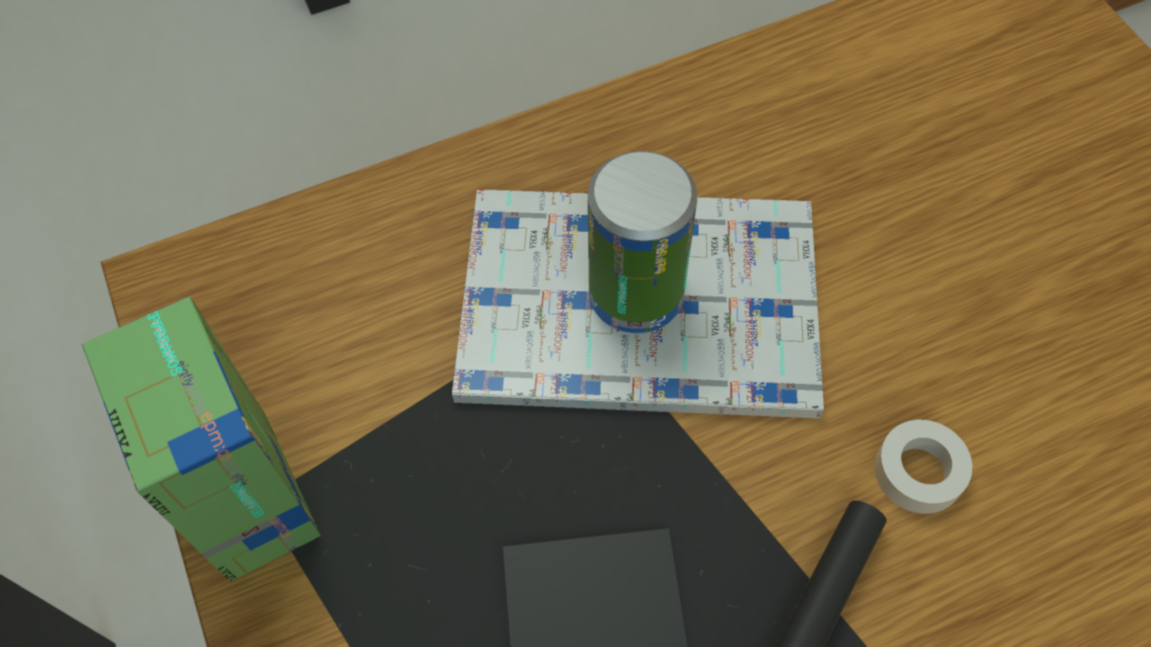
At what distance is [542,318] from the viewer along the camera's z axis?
75.0 centimetres

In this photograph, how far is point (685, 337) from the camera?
29.16 inches

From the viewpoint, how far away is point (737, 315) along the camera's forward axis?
748 mm

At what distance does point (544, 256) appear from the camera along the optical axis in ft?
2.54

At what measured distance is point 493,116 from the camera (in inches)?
71.52

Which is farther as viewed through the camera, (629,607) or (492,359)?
(492,359)

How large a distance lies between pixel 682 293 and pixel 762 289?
68 mm

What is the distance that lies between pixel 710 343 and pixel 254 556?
1.061ft

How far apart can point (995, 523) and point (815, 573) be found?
0.13 metres

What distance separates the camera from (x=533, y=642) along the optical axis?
25.53 inches

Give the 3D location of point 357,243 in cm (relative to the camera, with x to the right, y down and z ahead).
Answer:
(-16.0, -5.8, 79.8)

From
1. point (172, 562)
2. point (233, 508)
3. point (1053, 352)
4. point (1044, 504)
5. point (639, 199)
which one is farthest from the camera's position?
point (172, 562)

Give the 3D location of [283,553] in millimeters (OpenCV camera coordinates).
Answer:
(-183, 144, 681)

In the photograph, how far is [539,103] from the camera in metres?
1.83

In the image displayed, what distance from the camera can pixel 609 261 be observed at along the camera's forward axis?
67.1 centimetres

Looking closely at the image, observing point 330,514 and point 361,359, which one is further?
point 361,359

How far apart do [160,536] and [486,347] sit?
0.93 metres

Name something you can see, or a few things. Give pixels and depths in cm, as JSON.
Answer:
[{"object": "box", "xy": [199, 439], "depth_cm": 55.0}]
